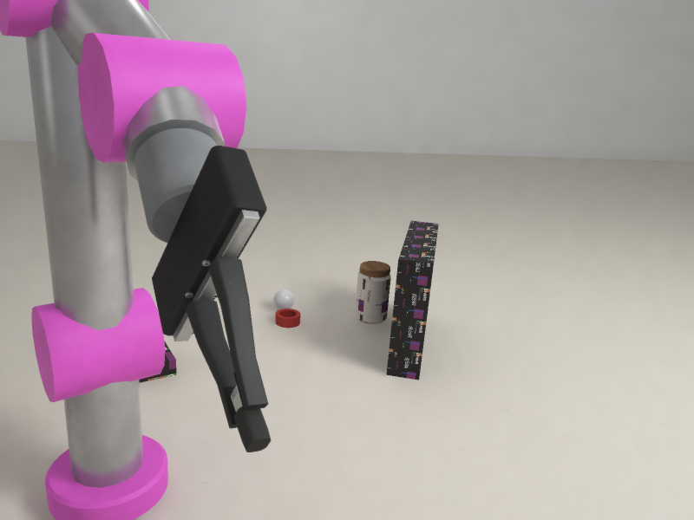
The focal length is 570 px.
How do the plug @ (250, 425) and the box @ (412, 300) compare, which is closer to the camera? The plug @ (250, 425) and the box @ (412, 300) differ in depth, and the closer of them is the plug.
Depth-wise, which is further back, the surface at (107, 507) or the jar @ (372, 292)? Of the surface at (107, 507) and the jar @ (372, 292), the more distant from the viewpoint is the jar @ (372, 292).
Which is the more faraway one, the surface at (153, 464) or the surface at (531, 259)? Out of the surface at (153, 464) and the surface at (531, 259), the one further from the camera is the surface at (531, 259).
How far is the plug @ (250, 425) from the jar @ (372, 292)? The distance separating the plug @ (250, 425) and the jar @ (372, 292) is roughly 31.2 inches.
Quick one: depth of the surface at (488, 369)? From the viewpoint of this photo, the surface at (488, 369) is 38.5 inches away.
What depth does the camera see the surface at (133, 420) at? Measured from the camera, the surface at (133, 420) is 23.9 inches away.
